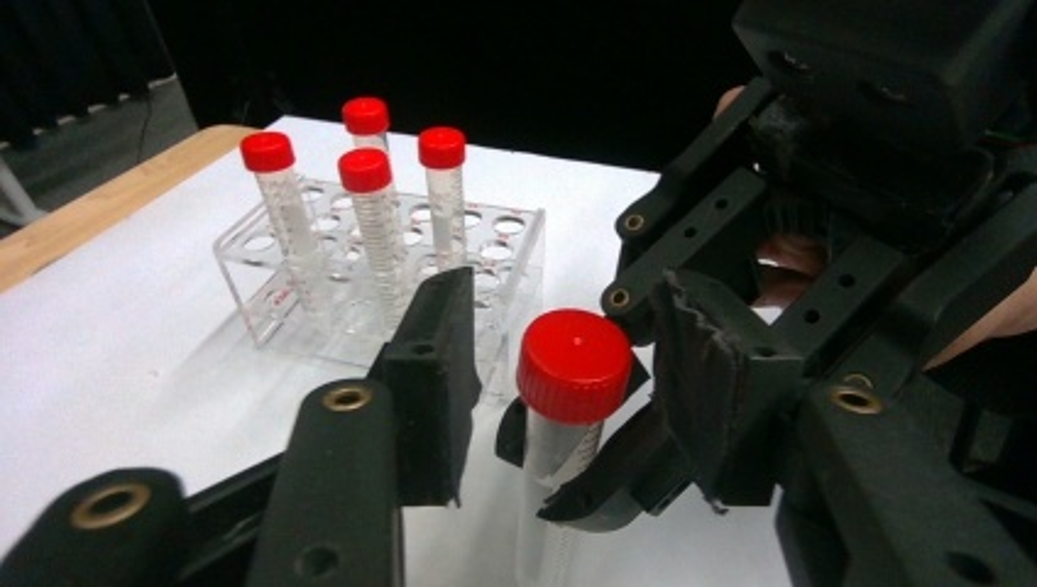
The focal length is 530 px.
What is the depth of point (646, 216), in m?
0.138
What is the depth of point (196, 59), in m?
1.235
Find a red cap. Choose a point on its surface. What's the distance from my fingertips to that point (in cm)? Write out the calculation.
Where the fingertips would meet: at (563, 329), depth: about 11.4 cm
Red cap: at (573, 355), depth: about 9.6 cm
Forward = object depth - fingertip depth = 9.6 - 11.4 = -1.8 cm
Right of the fingertips: about 0.0 cm
Down from the fingertips: about 0.4 cm
Straight-line distance = sqrt(forward^2 + right^2 + down^2) = sqrt((-1.8)^2 + 0.0^2 + 0.4^2) = 1.8 cm
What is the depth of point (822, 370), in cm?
10.8
